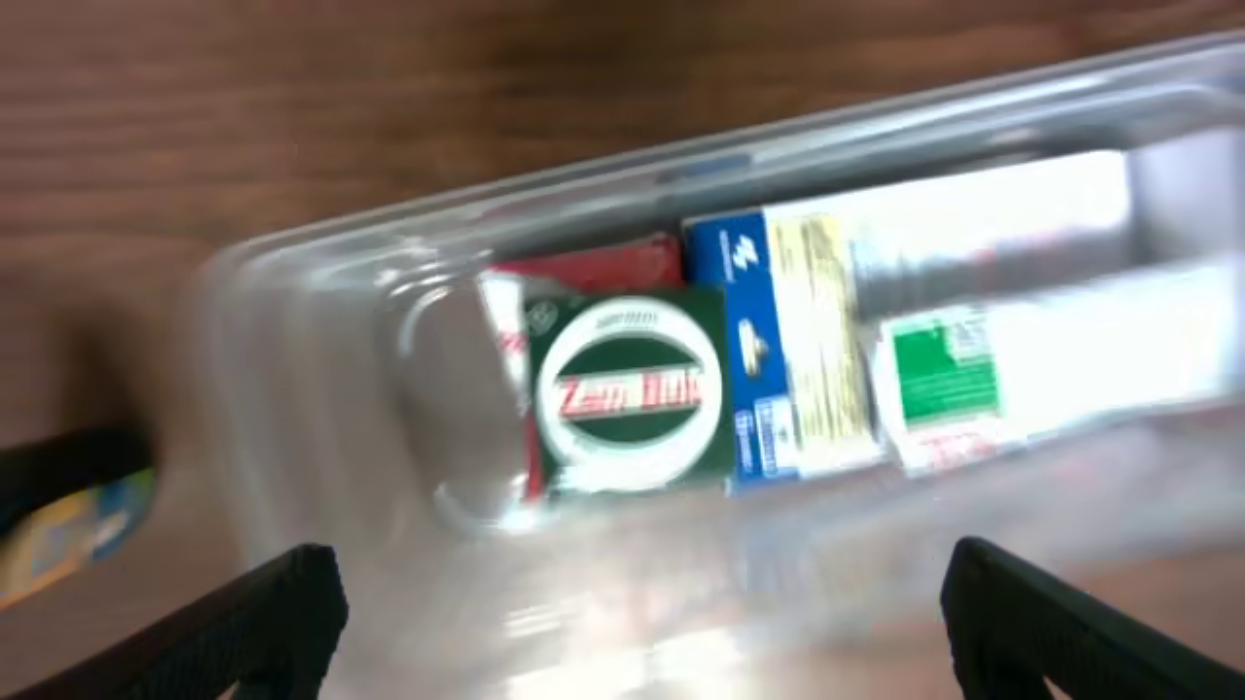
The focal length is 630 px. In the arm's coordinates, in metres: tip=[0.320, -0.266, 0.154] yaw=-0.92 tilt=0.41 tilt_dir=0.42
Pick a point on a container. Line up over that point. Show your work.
Container: at (292, 292)
Spot straight below the gripper: (592, 441)
Error right in the image ≈ -0.115 m
Error up in the image ≈ 0.046 m
Image right, in the arm's axes = (cos(yaw), sin(yaw)) = (cos(-0.92), sin(-0.92)) = (0.606, -0.796)
Image up, in the arm's axes = (-sin(yaw), cos(yaw)) = (0.796, 0.606)
Move = error right * image right + error up * image up = -0.115 * (0.606, -0.796) + 0.046 * (0.796, 0.606) = (-0.033, 0.119) m
Goal = tip + move = (0.320, -0.266) + (-0.033, 0.119) = (0.287, -0.147) m
Distance to move = sqrt((-0.033)^2 + 0.119^2) = 0.123 m
Lined up to begin with (within 0.02 m)? 0.123 >= 0.02, so no
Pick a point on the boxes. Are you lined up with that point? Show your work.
Boxes: at (934, 333)
Spot straight below the gripper: (592, 441)
Error right in the image ≈ 0.115 m
Error up in the image ≈ 0.033 m
Image right, in the arm's axes = (cos(yaw), sin(yaw)) = (cos(-0.92), sin(-0.92)) = (0.606, -0.796)
Image up, in the arm's axes = (-sin(yaw), cos(yaw)) = (0.796, 0.606)
Move = error right * image right + error up * image up = 0.115 * (0.606, -0.796) + 0.033 * (0.796, 0.606) = (0.096, -0.072) m
Goal = tip + move = (0.320, -0.266) + (0.096, -0.072) = (0.416, -0.338) m
Distance to move = sqrt(0.096^2 + (-0.072)^2) = 0.120 m
Lined up (within 0.02 m)? 0.120 >= 0.02, so no
